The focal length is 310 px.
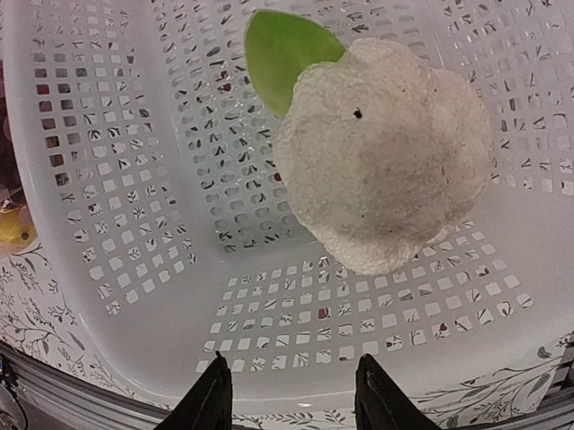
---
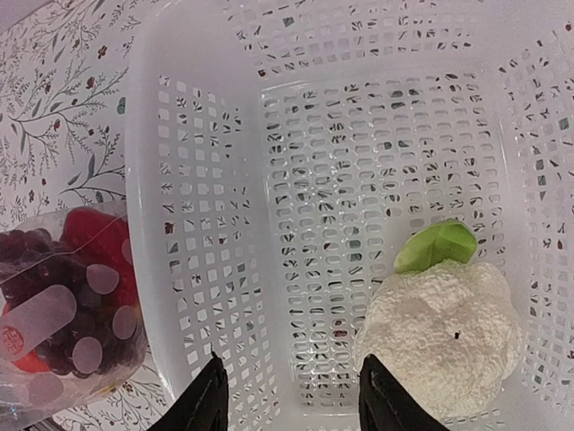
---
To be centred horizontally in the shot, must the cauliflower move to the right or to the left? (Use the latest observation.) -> left
